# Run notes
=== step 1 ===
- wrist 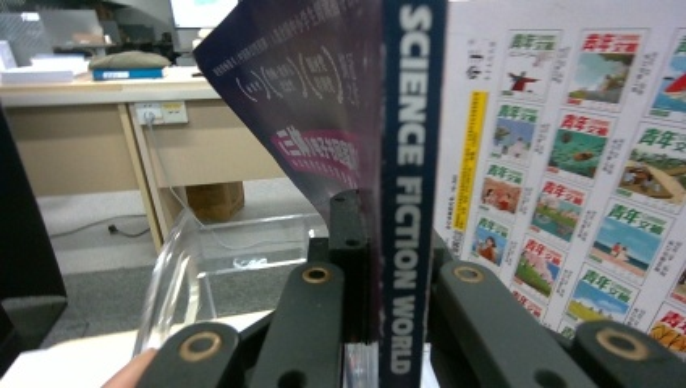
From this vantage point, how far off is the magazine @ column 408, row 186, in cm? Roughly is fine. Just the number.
5
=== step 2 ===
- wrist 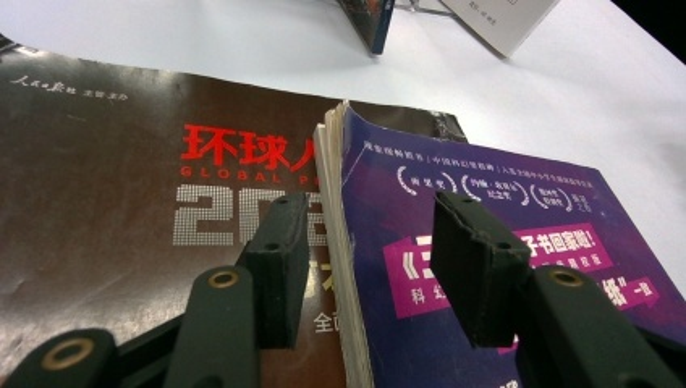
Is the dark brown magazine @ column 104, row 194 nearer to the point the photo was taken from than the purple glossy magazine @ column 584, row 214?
Yes
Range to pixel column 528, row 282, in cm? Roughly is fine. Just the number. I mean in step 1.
21
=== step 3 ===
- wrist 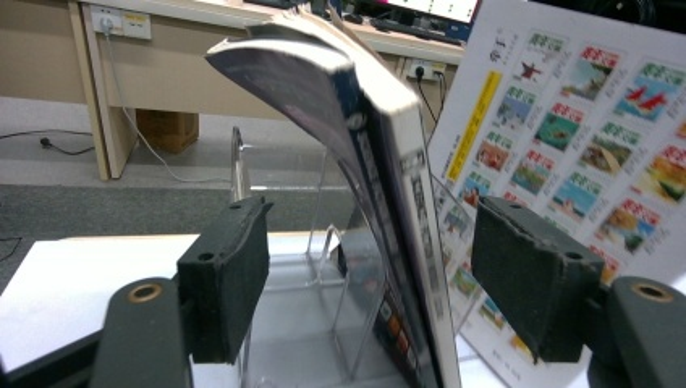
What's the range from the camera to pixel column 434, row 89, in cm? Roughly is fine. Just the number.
161
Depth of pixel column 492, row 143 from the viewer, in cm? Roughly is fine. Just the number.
27
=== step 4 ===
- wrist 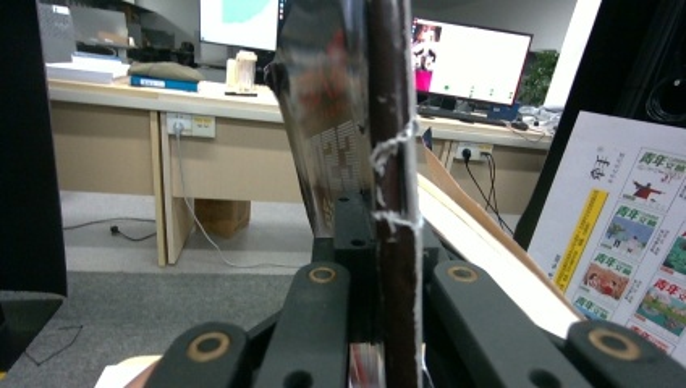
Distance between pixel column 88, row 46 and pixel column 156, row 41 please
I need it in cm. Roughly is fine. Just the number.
74
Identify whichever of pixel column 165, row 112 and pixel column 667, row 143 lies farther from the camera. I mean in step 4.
pixel column 165, row 112
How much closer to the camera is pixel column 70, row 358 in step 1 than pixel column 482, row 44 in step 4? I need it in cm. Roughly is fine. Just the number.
142
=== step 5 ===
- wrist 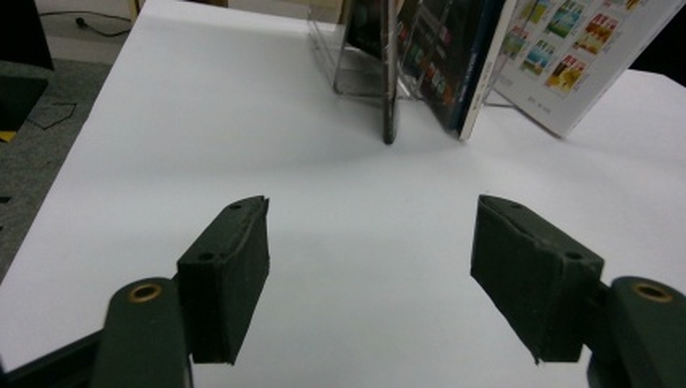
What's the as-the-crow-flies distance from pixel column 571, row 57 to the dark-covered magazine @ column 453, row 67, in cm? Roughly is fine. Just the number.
12
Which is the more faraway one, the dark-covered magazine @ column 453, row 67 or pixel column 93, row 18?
pixel column 93, row 18
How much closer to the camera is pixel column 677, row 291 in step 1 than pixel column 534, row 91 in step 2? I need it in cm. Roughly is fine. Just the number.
12
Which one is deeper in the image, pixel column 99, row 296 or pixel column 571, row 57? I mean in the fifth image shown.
pixel column 571, row 57
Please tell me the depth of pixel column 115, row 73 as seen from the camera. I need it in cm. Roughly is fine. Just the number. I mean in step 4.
129
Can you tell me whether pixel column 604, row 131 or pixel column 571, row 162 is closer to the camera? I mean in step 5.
pixel column 571, row 162
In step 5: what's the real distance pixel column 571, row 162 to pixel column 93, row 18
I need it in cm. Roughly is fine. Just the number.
210
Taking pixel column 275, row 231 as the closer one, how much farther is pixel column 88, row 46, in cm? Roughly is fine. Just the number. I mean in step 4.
210
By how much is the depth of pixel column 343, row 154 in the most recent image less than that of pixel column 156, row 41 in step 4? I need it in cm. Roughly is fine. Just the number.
420
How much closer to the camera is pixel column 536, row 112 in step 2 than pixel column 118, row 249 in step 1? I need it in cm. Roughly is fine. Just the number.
132
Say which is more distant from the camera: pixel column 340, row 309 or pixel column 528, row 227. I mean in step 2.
pixel column 528, row 227
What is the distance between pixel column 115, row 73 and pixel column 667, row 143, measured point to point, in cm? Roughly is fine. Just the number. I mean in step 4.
155
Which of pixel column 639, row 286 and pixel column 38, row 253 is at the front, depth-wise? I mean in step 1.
pixel column 639, row 286
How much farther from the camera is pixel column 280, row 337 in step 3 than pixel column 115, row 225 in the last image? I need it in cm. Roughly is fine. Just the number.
11
